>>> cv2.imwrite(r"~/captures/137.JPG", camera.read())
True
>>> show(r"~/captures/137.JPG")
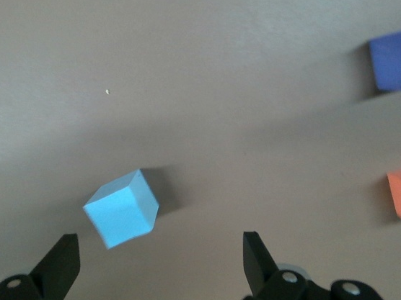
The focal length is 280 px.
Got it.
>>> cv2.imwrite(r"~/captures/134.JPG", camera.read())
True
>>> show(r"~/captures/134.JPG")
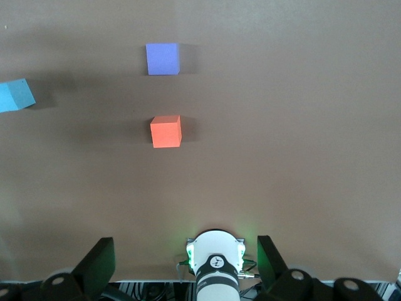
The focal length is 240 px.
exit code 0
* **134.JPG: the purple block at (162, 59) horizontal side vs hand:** Left
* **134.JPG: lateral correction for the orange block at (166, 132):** Left
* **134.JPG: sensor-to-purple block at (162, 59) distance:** 486 millimetres
